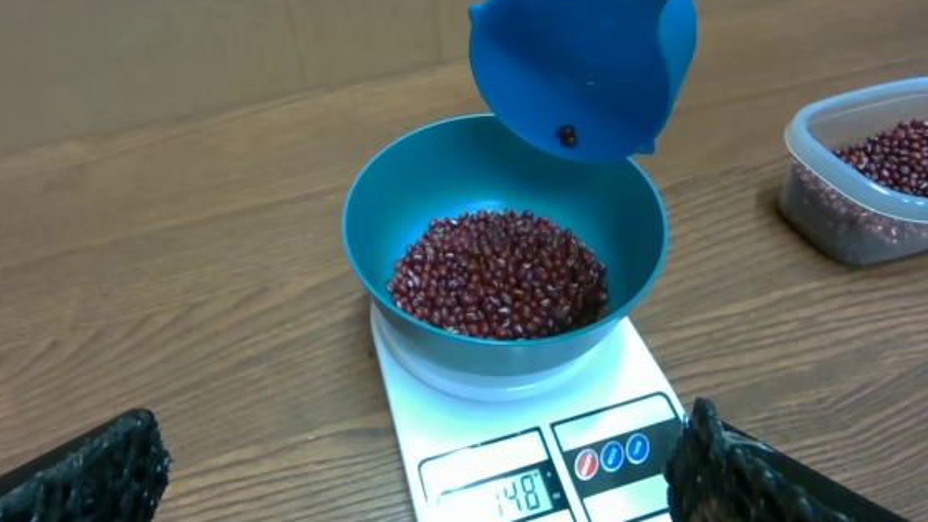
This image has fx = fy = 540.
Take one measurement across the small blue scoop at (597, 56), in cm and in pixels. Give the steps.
Real span: about 8.8 cm
Endpoints: (469, 51), (689, 60)
Span in pixels = sqrt((689 - 469)^2 + (60 - 51)^2) = 220 px
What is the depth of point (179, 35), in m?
0.504
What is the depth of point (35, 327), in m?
0.379
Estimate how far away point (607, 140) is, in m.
0.234
